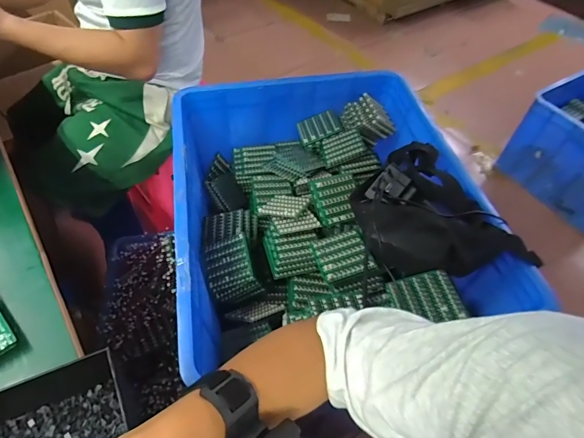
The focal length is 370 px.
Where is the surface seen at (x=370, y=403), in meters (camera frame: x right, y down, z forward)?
(0.061, 0.143, 0.289)

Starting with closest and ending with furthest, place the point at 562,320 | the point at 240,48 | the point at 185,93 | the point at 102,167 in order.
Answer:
the point at 562,320, the point at 185,93, the point at 102,167, the point at 240,48

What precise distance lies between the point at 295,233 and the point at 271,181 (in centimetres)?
16.5

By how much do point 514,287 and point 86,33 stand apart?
0.844m

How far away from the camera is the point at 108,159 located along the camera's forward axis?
0.878 metres

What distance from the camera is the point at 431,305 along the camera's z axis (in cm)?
52.2

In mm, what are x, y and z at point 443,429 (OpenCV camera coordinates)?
(97, 134, 238)

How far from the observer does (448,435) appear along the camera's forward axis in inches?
9.33

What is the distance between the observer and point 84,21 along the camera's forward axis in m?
0.853

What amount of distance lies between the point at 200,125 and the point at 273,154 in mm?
173

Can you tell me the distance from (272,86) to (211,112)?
0.471 ft

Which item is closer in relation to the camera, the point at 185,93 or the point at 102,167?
the point at 185,93

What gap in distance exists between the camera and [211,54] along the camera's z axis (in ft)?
7.936

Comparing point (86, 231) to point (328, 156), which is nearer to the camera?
point (328, 156)

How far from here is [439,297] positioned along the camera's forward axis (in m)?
0.525

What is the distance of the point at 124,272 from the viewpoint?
34.66 inches

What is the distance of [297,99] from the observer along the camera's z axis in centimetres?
84.0

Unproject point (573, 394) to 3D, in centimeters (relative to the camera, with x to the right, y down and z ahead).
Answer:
(13.6, 8.5, 18.0)

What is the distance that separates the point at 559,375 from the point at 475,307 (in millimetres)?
476

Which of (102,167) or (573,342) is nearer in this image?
(573,342)

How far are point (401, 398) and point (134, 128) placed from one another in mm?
844

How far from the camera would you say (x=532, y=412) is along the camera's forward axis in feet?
0.623

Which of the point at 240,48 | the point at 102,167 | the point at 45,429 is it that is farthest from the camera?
the point at 240,48
